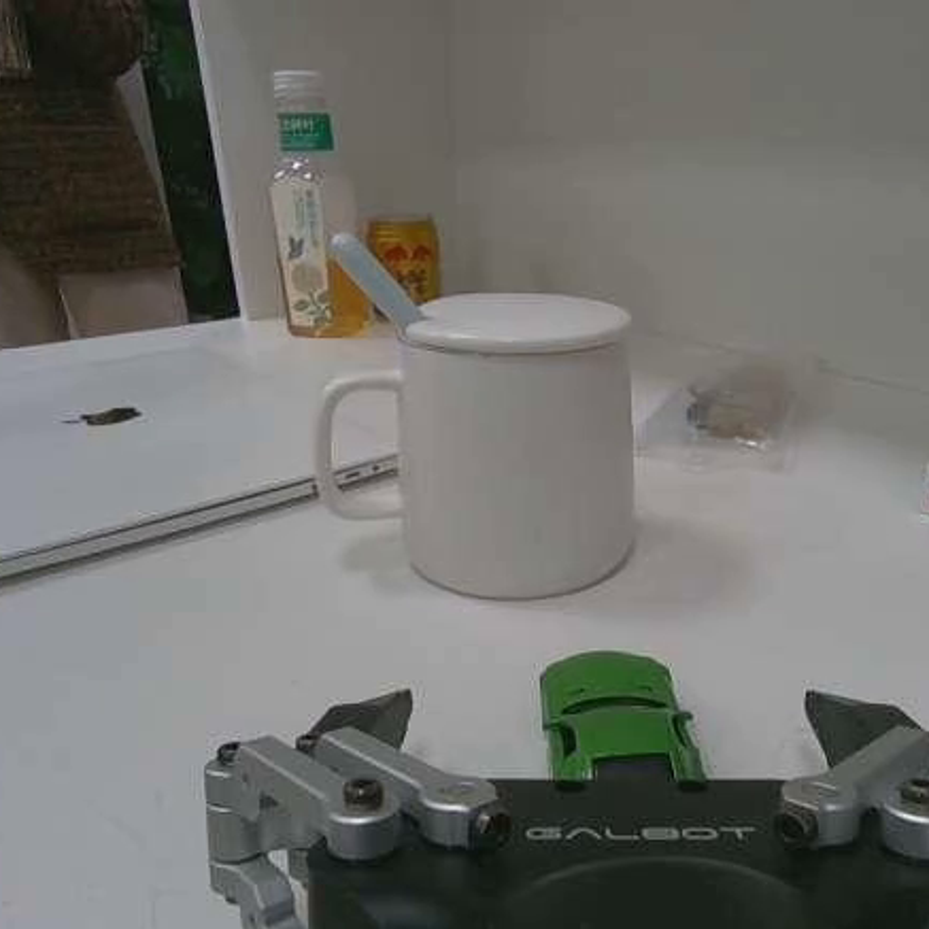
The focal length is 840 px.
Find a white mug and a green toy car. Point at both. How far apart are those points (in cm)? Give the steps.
White mug: pixel (511, 387), depth ≈ 27.3 cm
Green toy car: pixel (615, 721), depth ≈ 20.1 cm
Offset across the image ≈ 9.6 cm
Depth offset = 27.3 - 20.1 = 7.2 cm
Straight-line distance = sqrt(offset across the image^2 + depth offset^2) = sqrt(9.6^2 + 7.2^2) = 12.0 cm
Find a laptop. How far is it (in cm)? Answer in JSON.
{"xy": [43, 458], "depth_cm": 41.2}
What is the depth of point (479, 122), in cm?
81.3
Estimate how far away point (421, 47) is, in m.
0.803
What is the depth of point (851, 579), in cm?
31.7
